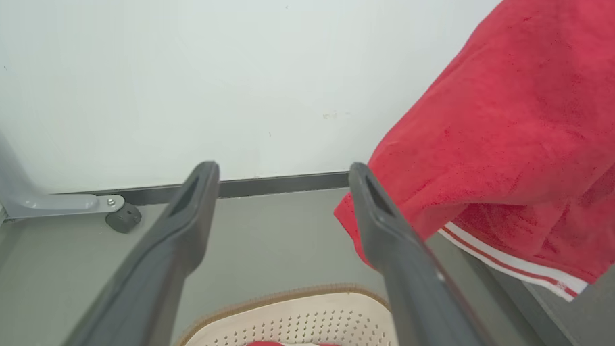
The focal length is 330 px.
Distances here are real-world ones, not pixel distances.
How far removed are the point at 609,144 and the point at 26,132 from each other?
0.713 m

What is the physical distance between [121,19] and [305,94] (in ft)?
1.092

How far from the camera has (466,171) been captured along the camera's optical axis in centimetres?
15.6

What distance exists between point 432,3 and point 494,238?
513mm

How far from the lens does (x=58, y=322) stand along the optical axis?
0.469m

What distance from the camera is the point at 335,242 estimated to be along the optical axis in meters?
0.682

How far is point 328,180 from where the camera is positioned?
0.782 metres

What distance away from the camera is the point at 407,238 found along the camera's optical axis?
8.3 centimetres

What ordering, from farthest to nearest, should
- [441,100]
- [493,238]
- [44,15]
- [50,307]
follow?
1. [50,307]
2. [44,15]
3. [493,238]
4. [441,100]

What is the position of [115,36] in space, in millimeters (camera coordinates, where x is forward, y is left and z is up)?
(461, 293, 209)

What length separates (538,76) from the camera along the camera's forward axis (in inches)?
5.85

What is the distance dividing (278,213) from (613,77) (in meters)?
0.629

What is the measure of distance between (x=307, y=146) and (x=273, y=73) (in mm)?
188

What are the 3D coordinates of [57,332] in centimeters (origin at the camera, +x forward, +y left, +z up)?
(45.7, 37.9, -24.5)

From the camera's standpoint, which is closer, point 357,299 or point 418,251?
point 418,251

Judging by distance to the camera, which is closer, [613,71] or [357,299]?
[613,71]

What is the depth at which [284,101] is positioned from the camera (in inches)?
24.37

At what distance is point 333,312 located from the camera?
462 millimetres

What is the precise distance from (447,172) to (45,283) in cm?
64.5

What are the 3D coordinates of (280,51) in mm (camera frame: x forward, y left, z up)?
(554, 47, 210)

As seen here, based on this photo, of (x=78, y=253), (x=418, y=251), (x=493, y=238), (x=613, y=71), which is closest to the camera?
(x=418, y=251)

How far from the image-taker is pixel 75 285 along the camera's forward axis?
51.6cm

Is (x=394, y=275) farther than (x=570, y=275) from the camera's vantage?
No
